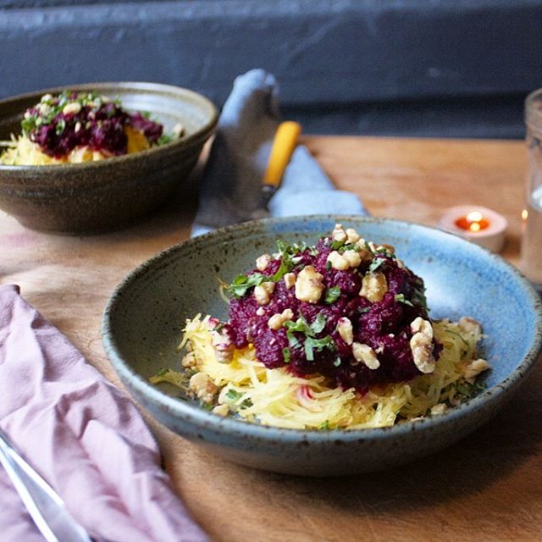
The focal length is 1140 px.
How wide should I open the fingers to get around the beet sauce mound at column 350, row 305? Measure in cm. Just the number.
9.1
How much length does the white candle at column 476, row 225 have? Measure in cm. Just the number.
4.1
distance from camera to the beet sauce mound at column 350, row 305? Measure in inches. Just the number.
20.8
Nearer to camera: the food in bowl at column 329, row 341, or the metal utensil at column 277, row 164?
food in bowl
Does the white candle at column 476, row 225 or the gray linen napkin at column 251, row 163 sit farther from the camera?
gray linen napkin
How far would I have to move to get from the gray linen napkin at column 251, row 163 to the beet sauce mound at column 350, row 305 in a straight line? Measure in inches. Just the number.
12.8
